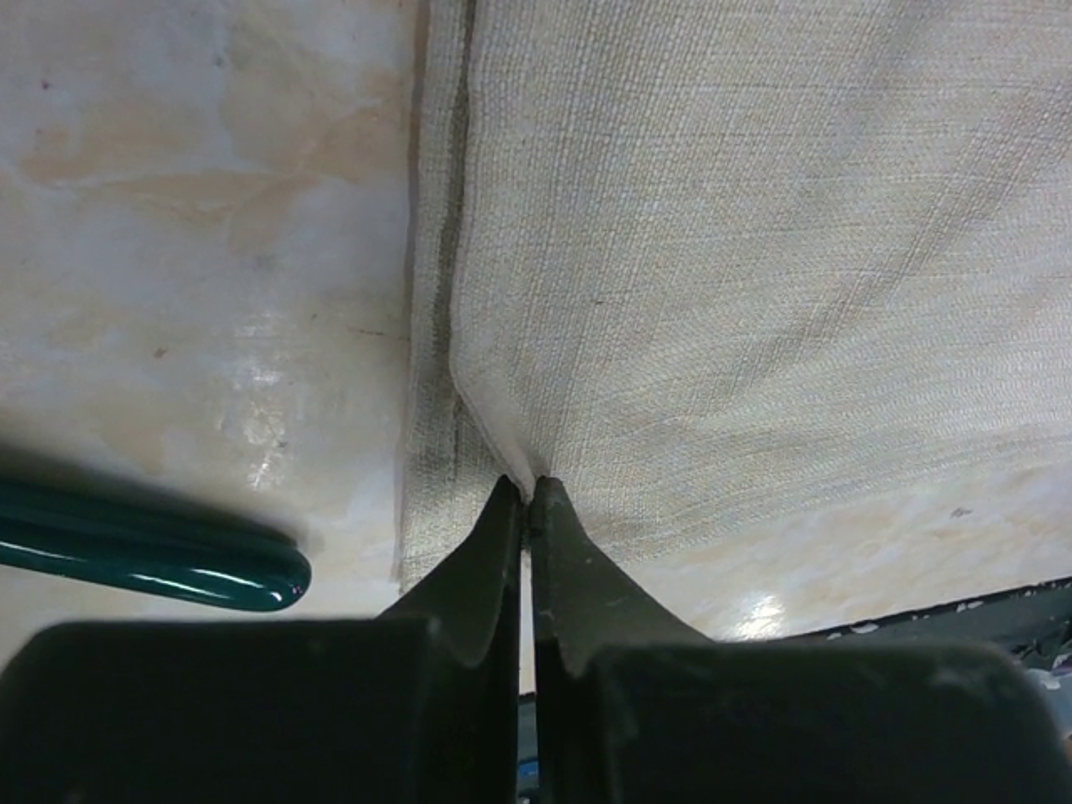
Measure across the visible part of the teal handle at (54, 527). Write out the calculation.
Actual size ≈ 1.3 cm
Opposite edges: (46, 572), (62, 493)
Apparent size = √((62 − 46)² + (572 − 493)²) = 81 px
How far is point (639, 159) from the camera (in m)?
0.11
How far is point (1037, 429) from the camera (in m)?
0.22
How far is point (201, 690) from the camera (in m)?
0.03
